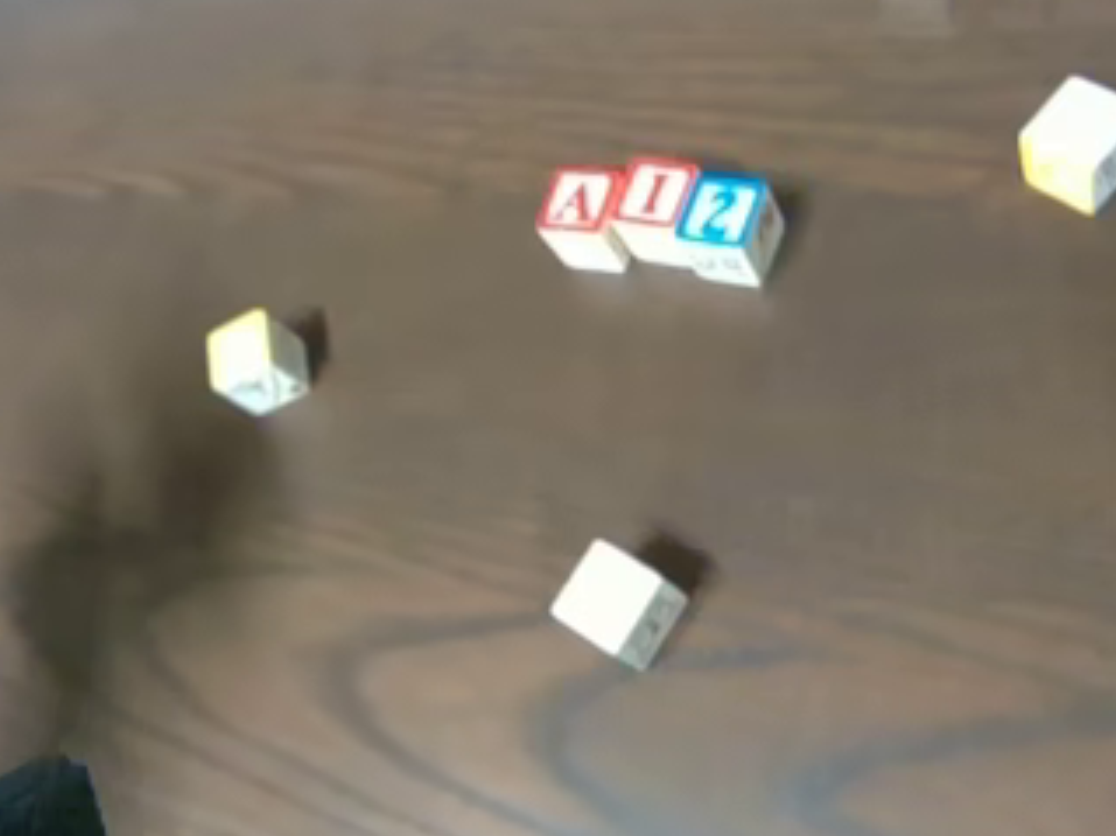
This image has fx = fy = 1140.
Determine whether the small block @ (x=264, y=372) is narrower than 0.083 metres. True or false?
true
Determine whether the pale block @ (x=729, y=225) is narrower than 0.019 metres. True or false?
false
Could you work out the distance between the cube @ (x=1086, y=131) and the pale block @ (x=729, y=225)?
0.128 metres
